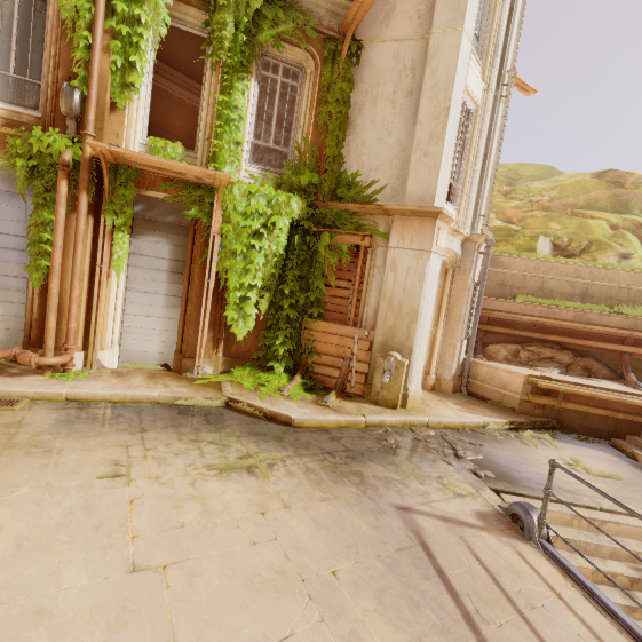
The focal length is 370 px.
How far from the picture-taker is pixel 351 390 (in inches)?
348

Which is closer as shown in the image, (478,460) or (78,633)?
(78,633)

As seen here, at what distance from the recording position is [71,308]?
733cm

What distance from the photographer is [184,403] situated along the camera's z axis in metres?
7.10

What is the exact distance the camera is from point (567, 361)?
1082cm

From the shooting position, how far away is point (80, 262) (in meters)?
7.32

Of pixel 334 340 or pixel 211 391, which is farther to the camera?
pixel 334 340

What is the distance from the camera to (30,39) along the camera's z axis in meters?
7.43

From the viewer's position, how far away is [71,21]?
271 inches

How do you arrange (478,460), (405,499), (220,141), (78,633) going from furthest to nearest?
(220,141), (478,460), (405,499), (78,633)

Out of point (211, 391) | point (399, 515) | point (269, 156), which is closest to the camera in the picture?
point (399, 515)

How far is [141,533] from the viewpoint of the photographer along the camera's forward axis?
359cm

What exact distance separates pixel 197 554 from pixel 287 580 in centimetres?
88

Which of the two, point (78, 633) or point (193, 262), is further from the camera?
point (193, 262)

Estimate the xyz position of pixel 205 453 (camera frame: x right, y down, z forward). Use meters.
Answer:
(-1.67, 1.93, 5.34)

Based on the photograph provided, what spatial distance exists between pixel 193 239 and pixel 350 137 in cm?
453

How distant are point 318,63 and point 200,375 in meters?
7.98

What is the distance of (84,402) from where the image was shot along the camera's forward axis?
260 inches

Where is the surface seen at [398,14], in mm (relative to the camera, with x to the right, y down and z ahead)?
(1810, -7122, 8486)

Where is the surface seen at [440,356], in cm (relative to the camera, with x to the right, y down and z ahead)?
(344, 103, 1051)

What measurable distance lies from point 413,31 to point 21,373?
36.3ft

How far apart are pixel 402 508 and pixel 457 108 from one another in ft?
27.3

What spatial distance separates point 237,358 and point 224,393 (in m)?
1.87
